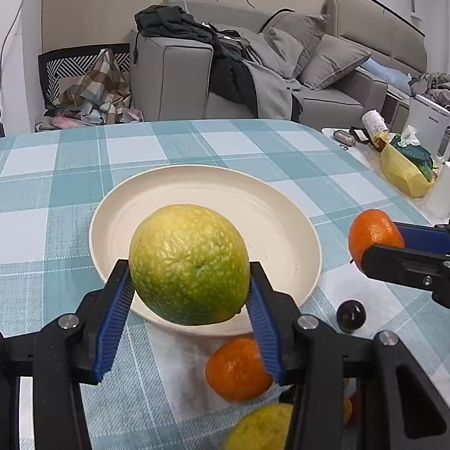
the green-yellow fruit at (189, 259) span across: 0.044 metres
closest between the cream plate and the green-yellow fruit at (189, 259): the green-yellow fruit
